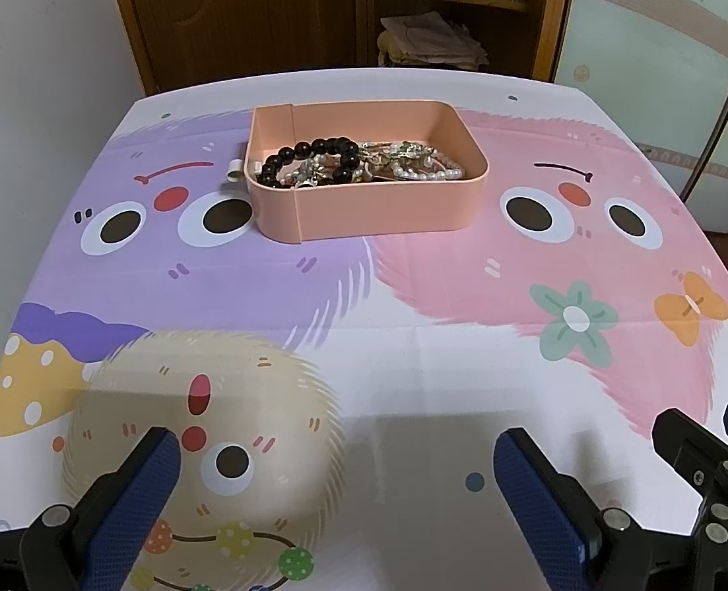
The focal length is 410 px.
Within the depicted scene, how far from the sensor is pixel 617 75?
82.7 cm

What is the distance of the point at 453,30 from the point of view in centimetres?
111.4

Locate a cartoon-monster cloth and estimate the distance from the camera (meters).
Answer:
(467, 297), 0.262 meters

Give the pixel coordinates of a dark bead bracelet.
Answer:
(317, 147)

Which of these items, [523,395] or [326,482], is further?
[523,395]

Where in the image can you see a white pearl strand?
[434, 173]

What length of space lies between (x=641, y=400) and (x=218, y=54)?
163.8 cm

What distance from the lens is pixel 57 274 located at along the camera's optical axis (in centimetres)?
27.1

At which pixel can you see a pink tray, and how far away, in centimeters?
(368, 211), 27.4 centimeters

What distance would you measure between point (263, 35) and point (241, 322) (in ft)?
4.768

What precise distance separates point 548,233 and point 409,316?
0.146 meters

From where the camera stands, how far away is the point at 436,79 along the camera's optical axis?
1.550ft

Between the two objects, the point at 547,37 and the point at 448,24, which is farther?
the point at 448,24

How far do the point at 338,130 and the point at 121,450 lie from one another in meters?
0.312

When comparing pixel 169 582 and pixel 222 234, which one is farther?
pixel 222 234

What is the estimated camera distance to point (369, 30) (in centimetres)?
127.2

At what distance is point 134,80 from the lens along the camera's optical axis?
122.2 cm

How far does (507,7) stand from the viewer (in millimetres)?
750

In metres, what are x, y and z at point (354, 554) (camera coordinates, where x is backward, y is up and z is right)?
(-0.168, -0.124, -0.003)

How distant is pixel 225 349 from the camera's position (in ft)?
0.770

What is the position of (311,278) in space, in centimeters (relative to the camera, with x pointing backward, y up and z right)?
(-26.9, 1.2, -3.5)
